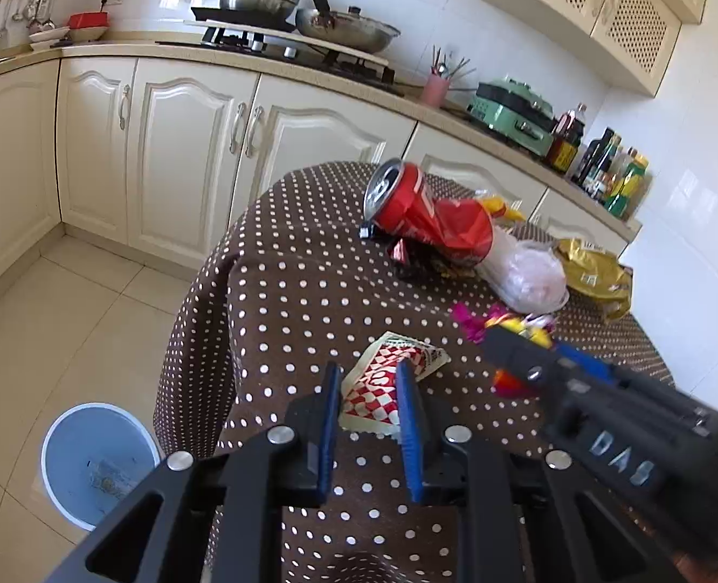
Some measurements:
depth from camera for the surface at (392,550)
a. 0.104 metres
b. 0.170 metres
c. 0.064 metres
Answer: a
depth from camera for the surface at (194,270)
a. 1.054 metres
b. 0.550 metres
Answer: a
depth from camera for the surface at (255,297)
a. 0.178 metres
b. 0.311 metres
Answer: a
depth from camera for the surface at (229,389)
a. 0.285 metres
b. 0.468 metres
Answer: a
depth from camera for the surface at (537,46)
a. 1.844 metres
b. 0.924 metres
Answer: b
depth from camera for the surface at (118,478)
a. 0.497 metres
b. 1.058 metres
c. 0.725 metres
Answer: a
